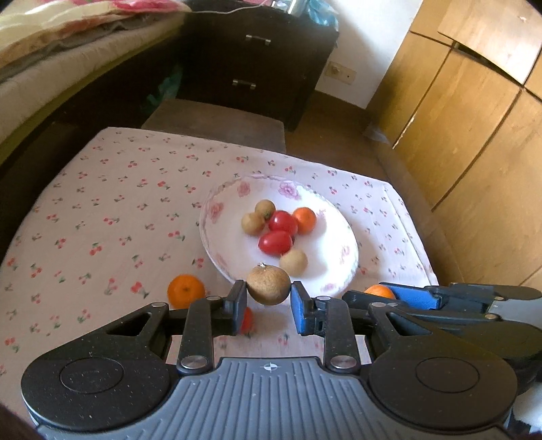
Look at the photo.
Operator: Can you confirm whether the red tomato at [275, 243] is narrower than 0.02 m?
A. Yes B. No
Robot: B
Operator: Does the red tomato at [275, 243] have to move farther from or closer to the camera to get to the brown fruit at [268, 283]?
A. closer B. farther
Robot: A
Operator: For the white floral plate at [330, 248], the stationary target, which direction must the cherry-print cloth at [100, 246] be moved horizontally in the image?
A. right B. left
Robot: A
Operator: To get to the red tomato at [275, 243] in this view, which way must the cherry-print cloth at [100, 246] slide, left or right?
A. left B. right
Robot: B
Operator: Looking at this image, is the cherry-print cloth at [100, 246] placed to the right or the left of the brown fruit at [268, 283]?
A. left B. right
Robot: A
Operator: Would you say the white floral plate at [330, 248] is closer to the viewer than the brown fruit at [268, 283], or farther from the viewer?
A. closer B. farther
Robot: B
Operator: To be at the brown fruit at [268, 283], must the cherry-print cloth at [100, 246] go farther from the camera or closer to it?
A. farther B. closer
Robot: B
